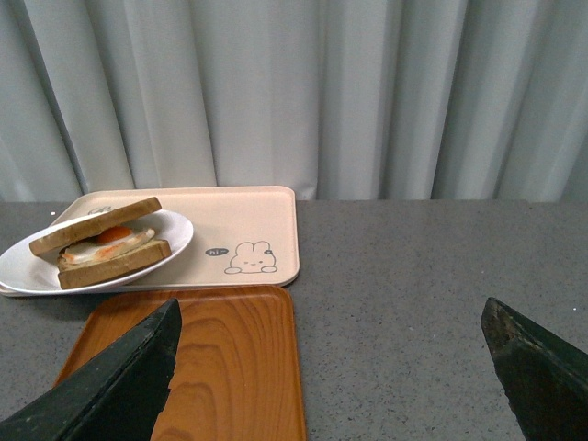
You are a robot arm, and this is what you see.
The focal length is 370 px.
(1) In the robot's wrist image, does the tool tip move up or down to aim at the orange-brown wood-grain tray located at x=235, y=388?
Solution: down
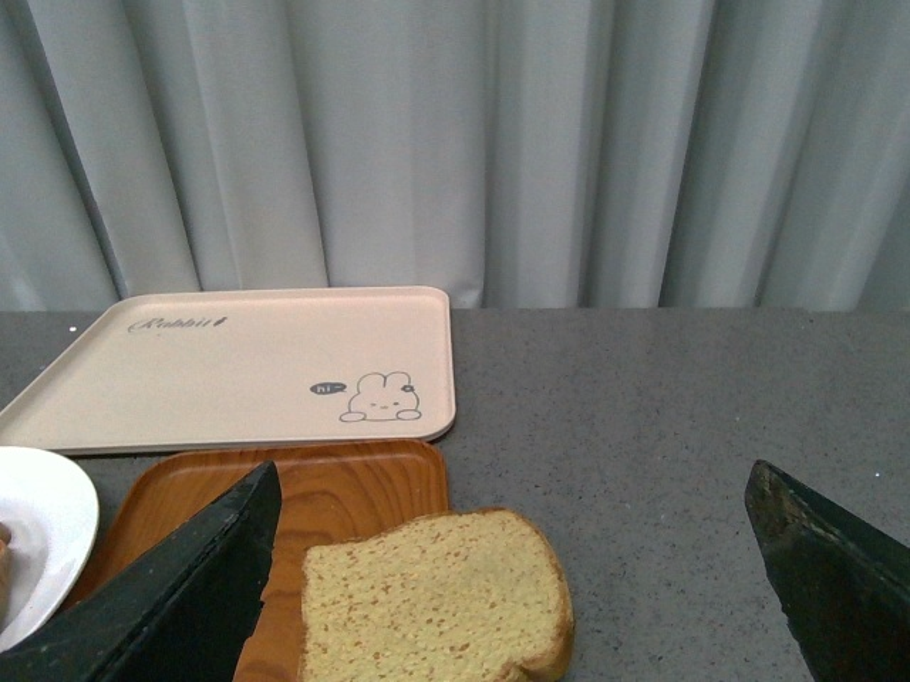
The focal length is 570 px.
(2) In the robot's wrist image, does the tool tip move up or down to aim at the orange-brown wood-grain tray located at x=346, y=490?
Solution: down
